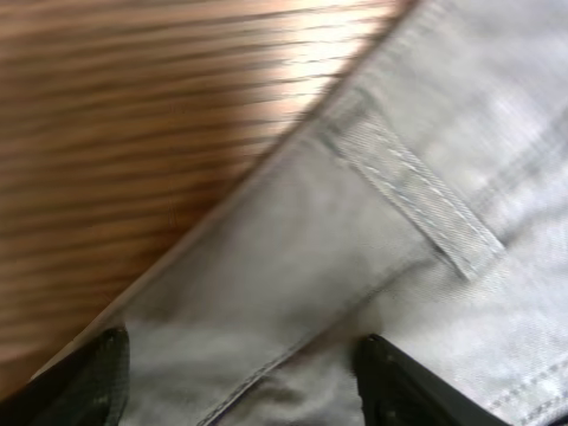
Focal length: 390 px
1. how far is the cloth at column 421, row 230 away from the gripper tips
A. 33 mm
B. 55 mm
B.
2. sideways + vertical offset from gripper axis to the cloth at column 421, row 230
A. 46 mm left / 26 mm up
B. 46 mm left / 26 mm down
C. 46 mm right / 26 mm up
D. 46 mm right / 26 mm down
C.
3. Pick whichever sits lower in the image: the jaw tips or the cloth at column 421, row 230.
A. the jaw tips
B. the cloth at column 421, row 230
A.
